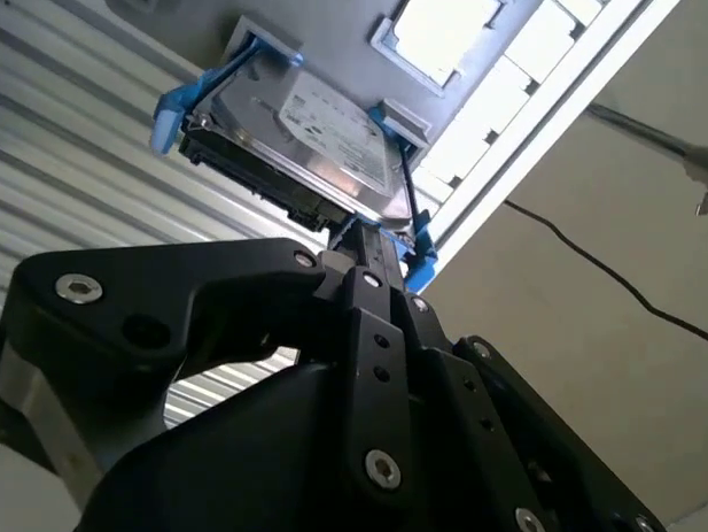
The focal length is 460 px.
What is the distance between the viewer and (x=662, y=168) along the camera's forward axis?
47.13 inches

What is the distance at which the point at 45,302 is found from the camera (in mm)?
66

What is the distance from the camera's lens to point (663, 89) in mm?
1076

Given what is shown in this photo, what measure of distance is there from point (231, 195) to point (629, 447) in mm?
2195

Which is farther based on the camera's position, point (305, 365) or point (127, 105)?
point (127, 105)

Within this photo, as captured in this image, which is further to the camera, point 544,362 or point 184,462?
point 544,362

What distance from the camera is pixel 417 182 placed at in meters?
0.343

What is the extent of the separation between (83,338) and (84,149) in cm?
31.9

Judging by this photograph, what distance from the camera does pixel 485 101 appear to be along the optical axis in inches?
12.22

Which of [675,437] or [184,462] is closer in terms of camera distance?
[184,462]

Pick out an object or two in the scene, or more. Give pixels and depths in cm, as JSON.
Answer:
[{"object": "disk", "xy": [312, 124], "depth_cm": 21.1}]

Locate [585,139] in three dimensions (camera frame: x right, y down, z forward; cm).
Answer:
(58.5, -31.8, 114.2)

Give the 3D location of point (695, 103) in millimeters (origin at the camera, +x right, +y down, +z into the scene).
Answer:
(832, -394, 1098)

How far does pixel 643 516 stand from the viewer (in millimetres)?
82

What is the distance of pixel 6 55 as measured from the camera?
29.7 centimetres

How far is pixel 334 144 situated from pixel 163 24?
16.6cm

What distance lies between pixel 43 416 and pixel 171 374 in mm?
21

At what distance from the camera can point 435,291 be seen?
139.1 cm
